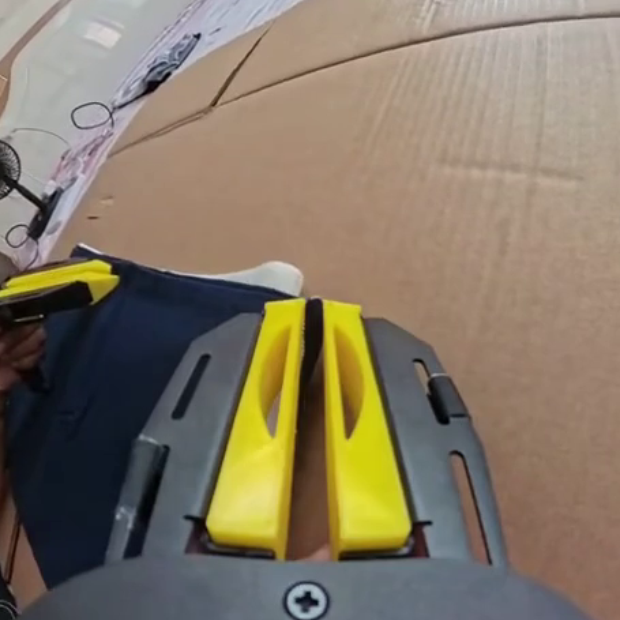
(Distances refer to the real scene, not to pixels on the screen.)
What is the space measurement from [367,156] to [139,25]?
129.99 inches

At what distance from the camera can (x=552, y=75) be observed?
25.1 cm

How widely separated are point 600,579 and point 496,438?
9.4 cm

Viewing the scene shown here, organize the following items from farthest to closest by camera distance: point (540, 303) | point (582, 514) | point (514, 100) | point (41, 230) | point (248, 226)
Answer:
point (41, 230) → point (248, 226) → point (514, 100) → point (540, 303) → point (582, 514)

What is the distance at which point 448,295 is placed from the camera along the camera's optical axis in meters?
0.242

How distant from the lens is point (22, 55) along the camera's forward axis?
6.199 feet

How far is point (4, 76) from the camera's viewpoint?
1839 mm

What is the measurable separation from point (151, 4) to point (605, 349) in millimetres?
3733

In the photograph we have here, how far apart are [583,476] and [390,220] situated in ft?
0.738

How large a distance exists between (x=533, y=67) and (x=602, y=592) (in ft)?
1.247

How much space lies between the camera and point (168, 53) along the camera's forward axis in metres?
1.708

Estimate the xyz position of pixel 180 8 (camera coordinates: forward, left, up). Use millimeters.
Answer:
(2611, 1116, 2591)

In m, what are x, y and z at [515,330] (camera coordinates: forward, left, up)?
(0.205, -0.119, -0.012)

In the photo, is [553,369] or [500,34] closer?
[553,369]

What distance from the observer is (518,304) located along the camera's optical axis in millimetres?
209

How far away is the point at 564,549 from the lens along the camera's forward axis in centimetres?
14.1

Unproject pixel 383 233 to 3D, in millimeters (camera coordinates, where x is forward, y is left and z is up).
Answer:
(297, -58, 60)

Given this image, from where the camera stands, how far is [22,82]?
1925 millimetres

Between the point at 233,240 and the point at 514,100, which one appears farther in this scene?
the point at 233,240

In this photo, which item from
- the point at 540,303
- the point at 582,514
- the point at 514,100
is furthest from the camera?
the point at 514,100

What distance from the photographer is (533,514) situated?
15.9 centimetres

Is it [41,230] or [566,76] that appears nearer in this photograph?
[566,76]

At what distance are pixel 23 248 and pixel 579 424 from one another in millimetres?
2428
